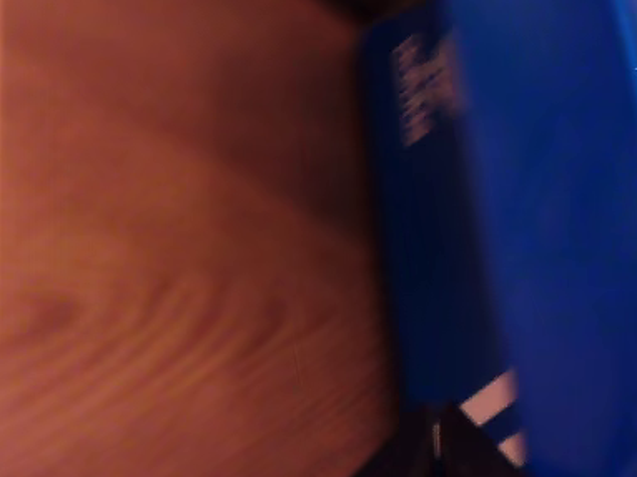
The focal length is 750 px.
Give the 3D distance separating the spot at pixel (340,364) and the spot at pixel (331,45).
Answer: Roughly 163 mm
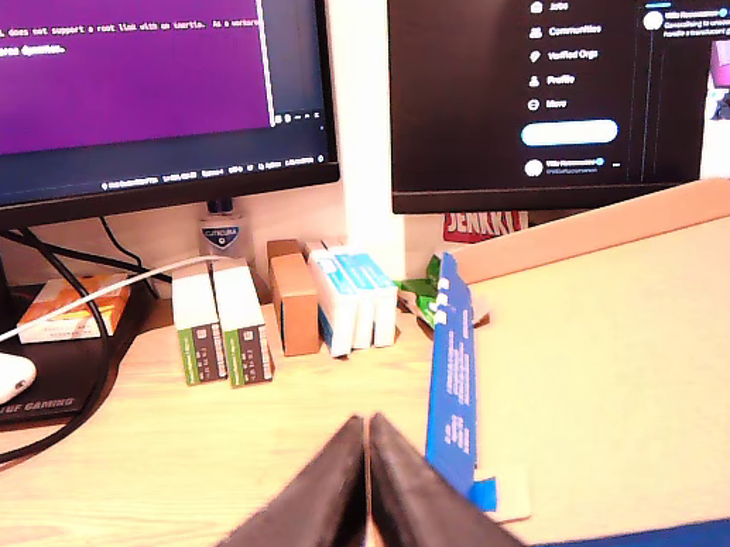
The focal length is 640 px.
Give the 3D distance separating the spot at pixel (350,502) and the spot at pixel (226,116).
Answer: Roughly 447 mm
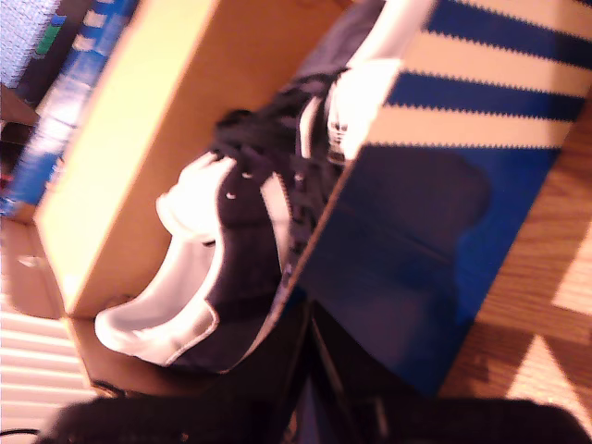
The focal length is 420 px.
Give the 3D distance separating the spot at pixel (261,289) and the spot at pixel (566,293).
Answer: Roughly 142 mm
